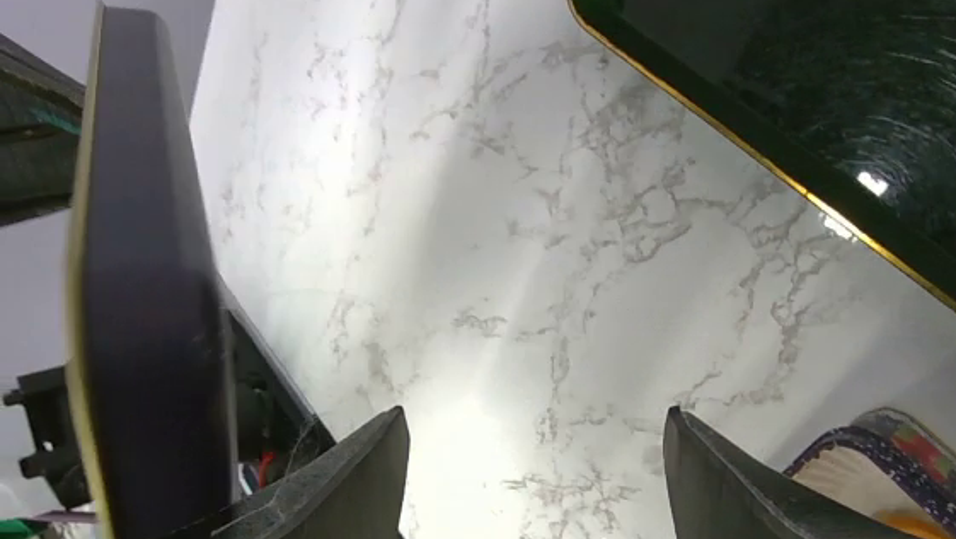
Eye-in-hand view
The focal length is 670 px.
Measured along the approach axis, the fingertips are short of the paper cups at (844, 476) by 1 in.
Aligning the TCP with the paper cups at (844, 476) requires a shift to the right.
Measured from the fingertips, the tin at (931, 476) is 5 in away.
